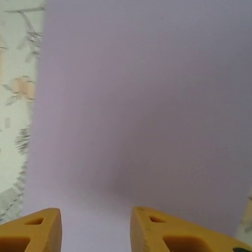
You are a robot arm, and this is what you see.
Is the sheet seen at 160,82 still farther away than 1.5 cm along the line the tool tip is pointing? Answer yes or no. yes
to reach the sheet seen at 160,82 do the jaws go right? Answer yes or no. yes
